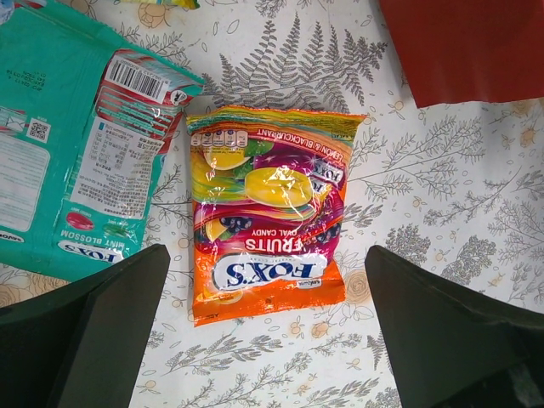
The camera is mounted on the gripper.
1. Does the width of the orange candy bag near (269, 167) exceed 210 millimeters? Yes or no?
no
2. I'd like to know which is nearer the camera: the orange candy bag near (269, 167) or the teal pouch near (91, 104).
Closer: the teal pouch
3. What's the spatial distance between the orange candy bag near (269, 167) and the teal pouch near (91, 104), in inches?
~4.8 inches
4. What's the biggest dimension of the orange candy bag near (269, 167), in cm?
Estimated 17.1 centimeters.
